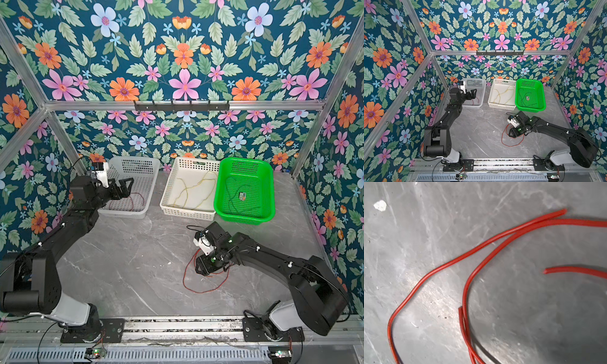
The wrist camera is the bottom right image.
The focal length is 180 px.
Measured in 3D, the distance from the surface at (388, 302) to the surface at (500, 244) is 11 cm.
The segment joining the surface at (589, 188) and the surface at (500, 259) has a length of 6 cm.
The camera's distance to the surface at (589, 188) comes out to 13 cm.
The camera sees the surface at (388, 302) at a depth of 15 cm.
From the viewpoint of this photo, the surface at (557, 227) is 13 cm away.
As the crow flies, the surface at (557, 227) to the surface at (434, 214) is 8 cm.
